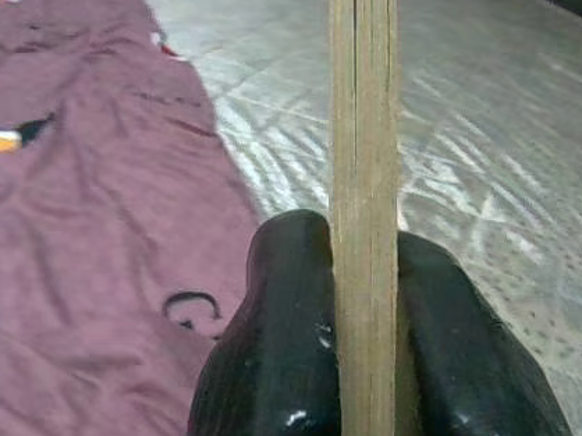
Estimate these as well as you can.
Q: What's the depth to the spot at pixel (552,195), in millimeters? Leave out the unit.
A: 686
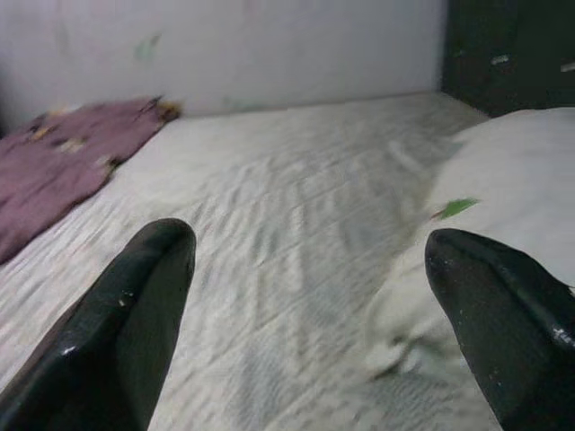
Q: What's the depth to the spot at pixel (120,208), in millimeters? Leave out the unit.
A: 795
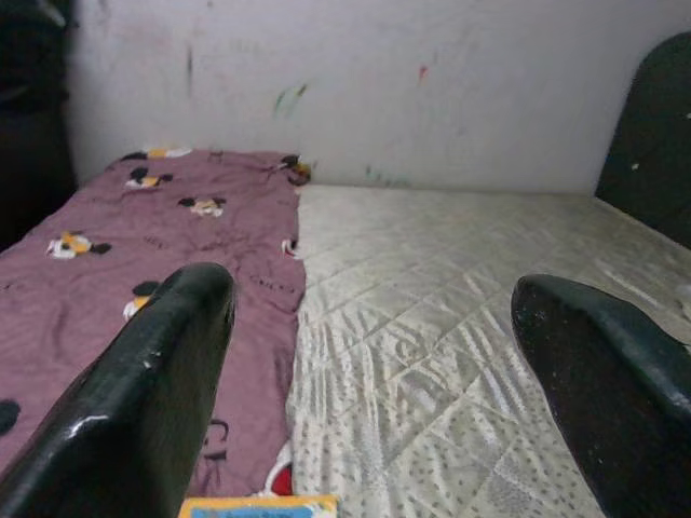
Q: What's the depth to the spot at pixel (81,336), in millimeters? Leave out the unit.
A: 689
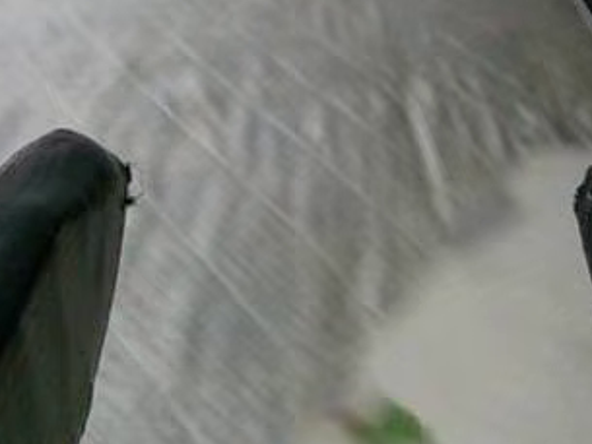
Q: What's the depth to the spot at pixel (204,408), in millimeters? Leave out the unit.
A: 533
